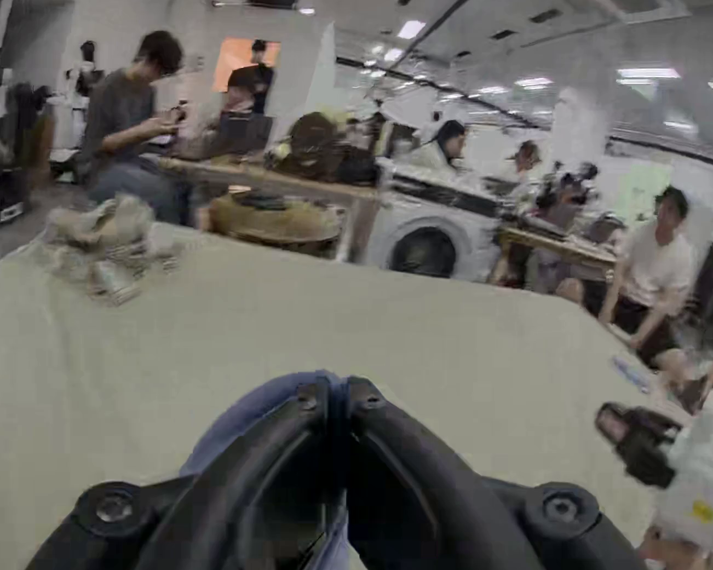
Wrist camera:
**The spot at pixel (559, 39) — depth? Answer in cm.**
443.4 centimetres.

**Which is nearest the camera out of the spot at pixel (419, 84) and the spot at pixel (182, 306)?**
The spot at pixel (182, 306).

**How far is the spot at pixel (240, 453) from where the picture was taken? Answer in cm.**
7.0 centimetres.

